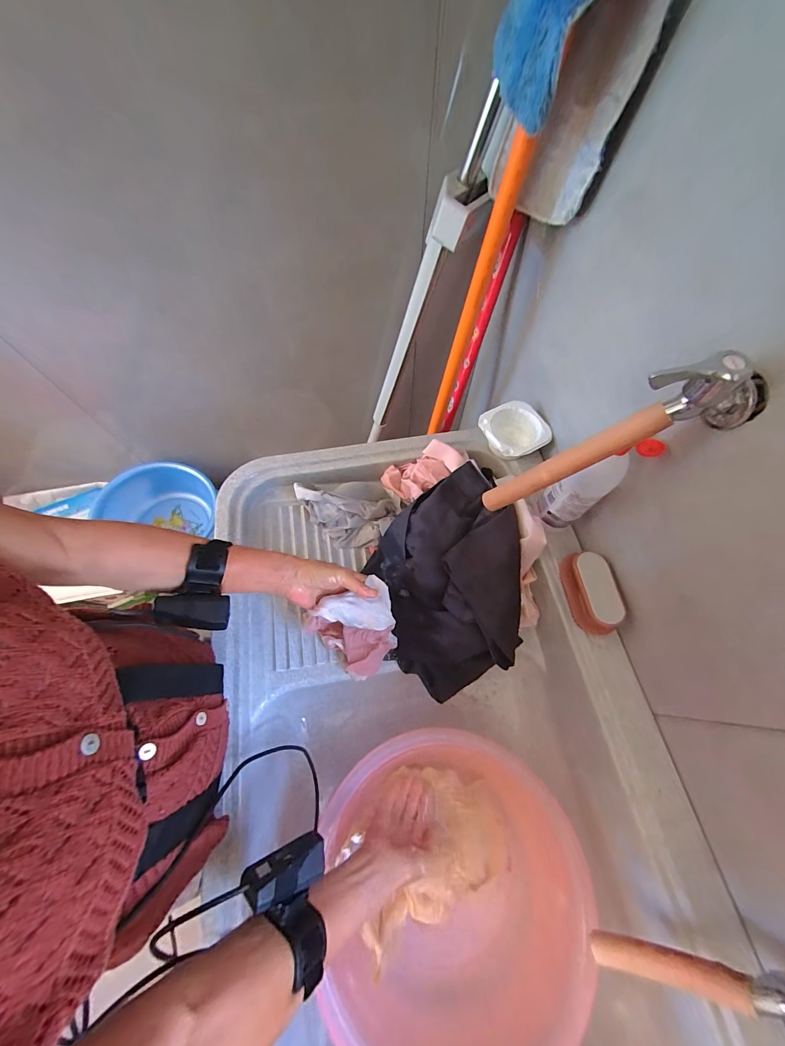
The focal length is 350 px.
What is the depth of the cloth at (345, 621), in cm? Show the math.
Edges: (319, 601), (380, 666)
Actual size ≈ 12.5 cm
Size in pixels = √((380 - 319)² + (666 - 601)²) = 89 px
Depth = focal length · actual size / size in pixels = 350 · 12.5 / 89 = 49.2 cm
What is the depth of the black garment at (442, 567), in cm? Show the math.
Edges: (443, 479), (443, 703)
Actual size ≈ 33.8 cm
Size in pixels = 703 - 479 = 224 px
Depth = focal length · actual size / size in pixels = 350 · 33.8 / 224 = 52.8 cm
